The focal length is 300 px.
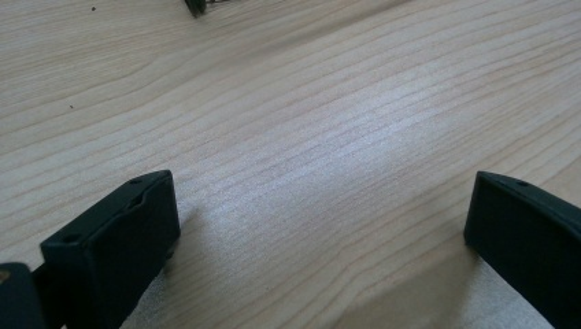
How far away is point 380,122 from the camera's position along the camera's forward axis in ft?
0.38

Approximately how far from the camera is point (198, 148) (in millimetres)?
111

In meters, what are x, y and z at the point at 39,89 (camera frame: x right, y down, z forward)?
(-0.105, -0.031, 0.123)

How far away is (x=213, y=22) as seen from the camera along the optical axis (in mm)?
141

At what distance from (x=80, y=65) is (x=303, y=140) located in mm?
105

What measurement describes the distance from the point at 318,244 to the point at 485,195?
0.05m

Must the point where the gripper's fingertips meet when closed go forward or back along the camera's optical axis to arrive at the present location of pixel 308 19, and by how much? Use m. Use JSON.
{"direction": "forward", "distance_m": 0.030}

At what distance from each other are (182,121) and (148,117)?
0.046 feet

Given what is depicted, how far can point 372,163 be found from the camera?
109 millimetres

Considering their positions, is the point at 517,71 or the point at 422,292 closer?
the point at 422,292

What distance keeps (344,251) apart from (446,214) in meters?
0.04

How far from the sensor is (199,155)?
0.11m

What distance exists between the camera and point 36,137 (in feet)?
0.37

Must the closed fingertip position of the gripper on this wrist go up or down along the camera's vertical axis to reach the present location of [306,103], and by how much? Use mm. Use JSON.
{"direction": "up", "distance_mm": 31}

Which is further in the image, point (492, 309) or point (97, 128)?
point (97, 128)

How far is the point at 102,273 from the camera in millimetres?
57

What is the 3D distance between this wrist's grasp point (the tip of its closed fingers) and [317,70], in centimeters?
4.9

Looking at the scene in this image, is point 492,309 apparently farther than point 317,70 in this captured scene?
No

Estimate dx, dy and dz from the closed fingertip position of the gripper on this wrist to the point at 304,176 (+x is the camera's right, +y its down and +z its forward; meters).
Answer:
(-0.005, -0.002, -0.006)

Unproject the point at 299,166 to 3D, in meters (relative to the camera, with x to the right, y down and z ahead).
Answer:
(0.004, 0.001, 0.108)

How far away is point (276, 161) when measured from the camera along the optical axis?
4.28 inches

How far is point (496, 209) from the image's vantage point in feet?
0.24

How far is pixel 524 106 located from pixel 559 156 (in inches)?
0.94

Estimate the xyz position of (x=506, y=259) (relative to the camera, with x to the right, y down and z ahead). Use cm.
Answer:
(5.3, 2.4, 7.2)

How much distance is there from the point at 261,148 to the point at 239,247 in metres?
0.04
